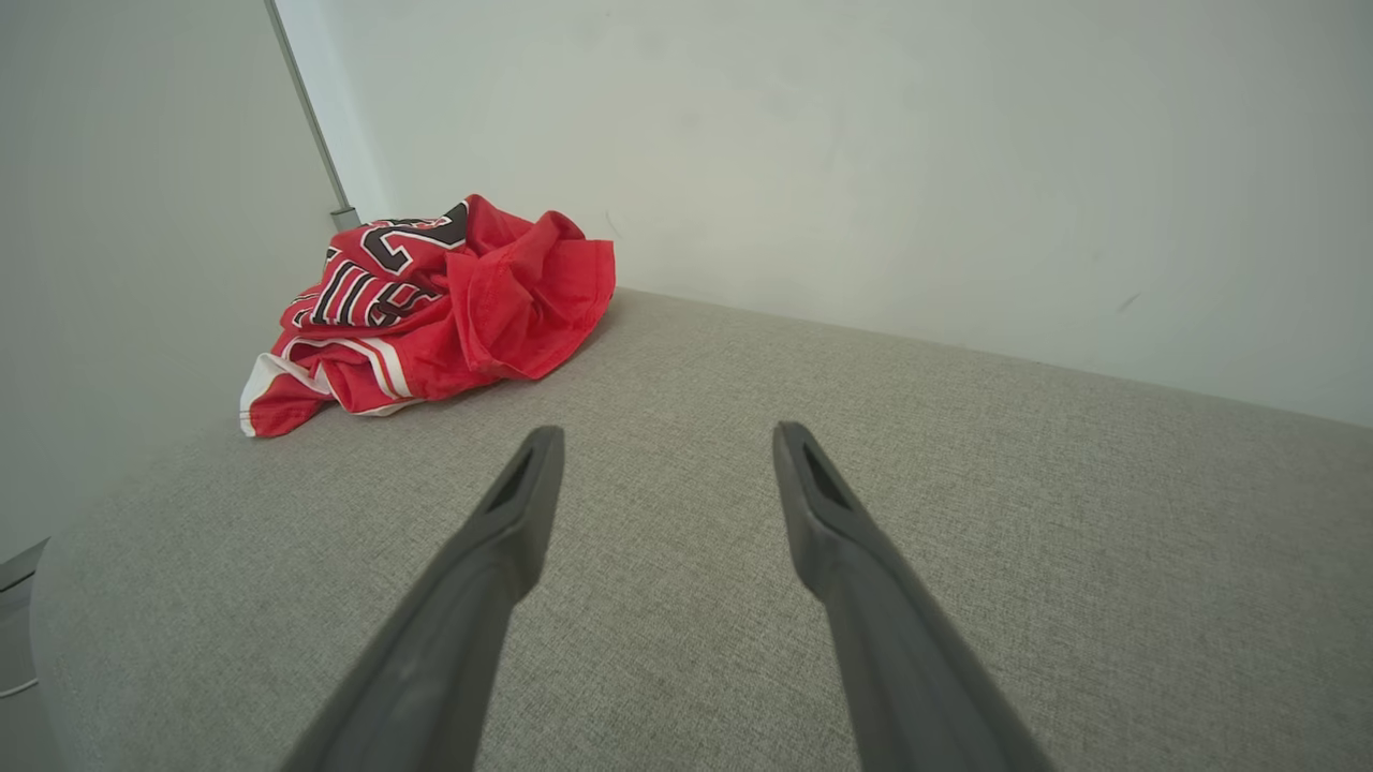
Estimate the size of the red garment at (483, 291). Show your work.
True size ~ 25.5 cm
Opposite edges: (277, 341), (612, 261)
Size in the image = sqrt((612 - 277)**2 + (341 - 261)**2) = 344 px
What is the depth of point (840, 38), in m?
0.45
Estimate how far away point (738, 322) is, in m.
0.42
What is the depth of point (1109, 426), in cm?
26.1
